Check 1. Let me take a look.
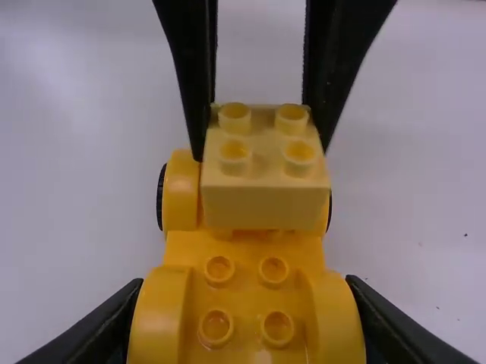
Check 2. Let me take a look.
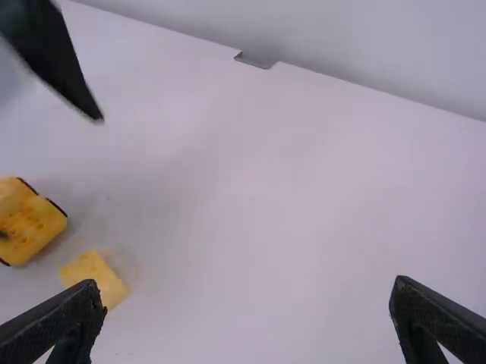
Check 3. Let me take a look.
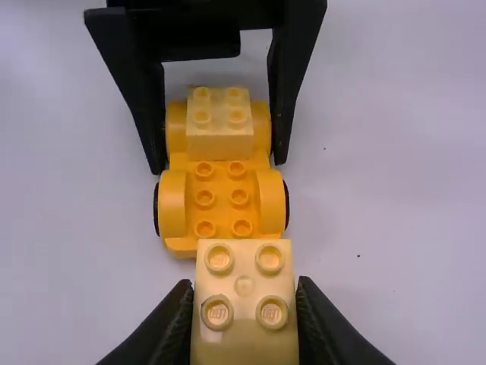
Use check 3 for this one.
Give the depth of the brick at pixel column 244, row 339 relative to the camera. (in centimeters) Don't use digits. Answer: eight centimetres
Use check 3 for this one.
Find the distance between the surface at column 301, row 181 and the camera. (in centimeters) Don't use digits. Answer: eighteen centimetres
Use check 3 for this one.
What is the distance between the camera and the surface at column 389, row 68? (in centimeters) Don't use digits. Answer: twenty-five centimetres
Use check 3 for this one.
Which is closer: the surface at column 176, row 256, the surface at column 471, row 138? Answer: the surface at column 176, row 256
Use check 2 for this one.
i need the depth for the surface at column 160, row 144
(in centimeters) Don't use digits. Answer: thirty-five centimetres
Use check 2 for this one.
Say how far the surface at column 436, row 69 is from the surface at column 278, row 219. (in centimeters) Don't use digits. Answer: twenty-nine centimetres
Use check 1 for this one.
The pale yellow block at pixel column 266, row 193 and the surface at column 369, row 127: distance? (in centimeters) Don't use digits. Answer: twelve centimetres
